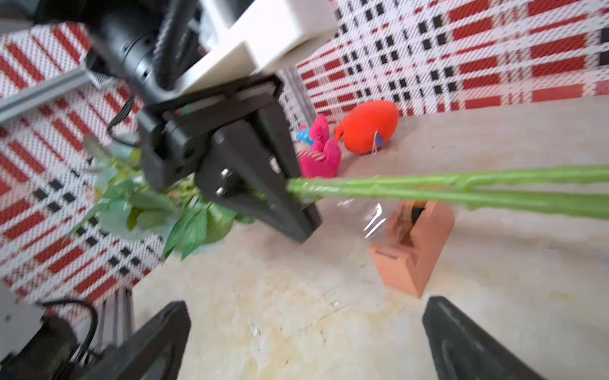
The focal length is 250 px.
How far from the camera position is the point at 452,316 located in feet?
0.281

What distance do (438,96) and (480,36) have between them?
0.143m

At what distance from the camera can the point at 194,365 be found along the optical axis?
351 mm

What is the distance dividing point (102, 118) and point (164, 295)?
41.5 cm

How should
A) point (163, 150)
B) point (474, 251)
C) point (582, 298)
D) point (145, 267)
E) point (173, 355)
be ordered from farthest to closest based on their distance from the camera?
1. point (145, 267)
2. point (474, 251)
3. point (582, 298)
4. point (163, 150)
5. point (173, 355)

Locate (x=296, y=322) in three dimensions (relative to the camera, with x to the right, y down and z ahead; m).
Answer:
(-0.010, 0.157, 0.324)

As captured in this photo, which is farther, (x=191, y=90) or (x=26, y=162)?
(x=26, y=162)

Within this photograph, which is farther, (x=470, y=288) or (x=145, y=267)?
(x=145, y=267)

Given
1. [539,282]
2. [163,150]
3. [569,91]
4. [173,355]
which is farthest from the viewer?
[569,91]

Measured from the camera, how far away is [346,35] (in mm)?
640

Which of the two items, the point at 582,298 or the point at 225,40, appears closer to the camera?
the point at 225,40

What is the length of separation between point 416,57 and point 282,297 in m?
0.555

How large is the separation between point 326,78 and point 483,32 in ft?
1.402

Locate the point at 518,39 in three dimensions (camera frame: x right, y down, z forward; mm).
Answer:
(377, -249, 425)

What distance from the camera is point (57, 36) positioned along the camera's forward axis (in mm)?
508

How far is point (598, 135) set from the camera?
0.316 metres

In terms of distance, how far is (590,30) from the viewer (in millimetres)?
365

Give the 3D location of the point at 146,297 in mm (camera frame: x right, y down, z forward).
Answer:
(-345, 219, 552)

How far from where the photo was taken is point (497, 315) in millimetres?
228

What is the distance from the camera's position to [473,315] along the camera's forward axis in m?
0.237

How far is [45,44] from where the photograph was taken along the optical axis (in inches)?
19.73

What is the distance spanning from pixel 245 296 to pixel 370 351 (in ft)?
0.723

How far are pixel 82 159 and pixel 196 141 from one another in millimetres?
642
